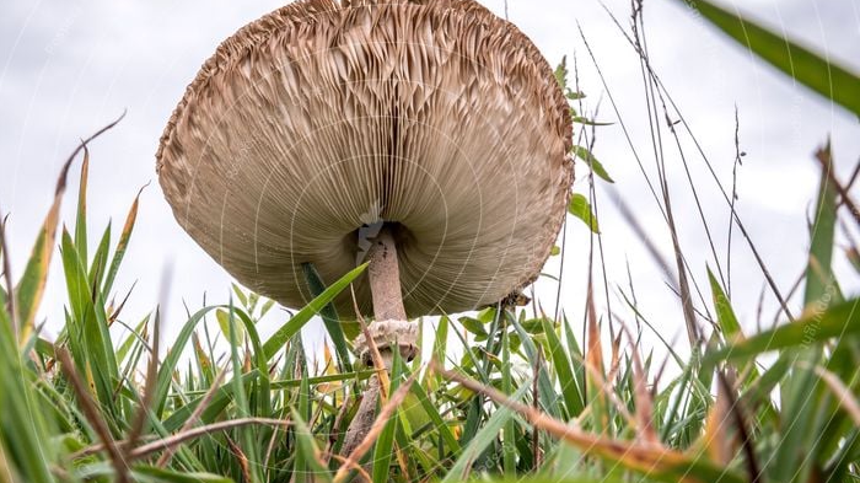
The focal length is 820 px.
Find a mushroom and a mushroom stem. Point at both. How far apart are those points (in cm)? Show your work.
Mushroom: pixel (375, 154), depth ≈ 33.9 cm
Mushroom stem: pixel (381, 331), depth ≈ 34.3 cm
Difference in the image plane ≈ 7.3 cm
Depth difference = 34.3 − 33.9 = 0.4 cm
Straight-line distance = √(difference in the image plane² + depth difference²) = √(7.3² + 0.4²) = 7.3 cm
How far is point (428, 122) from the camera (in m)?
0.328
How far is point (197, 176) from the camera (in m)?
0.341
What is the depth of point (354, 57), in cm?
30.9
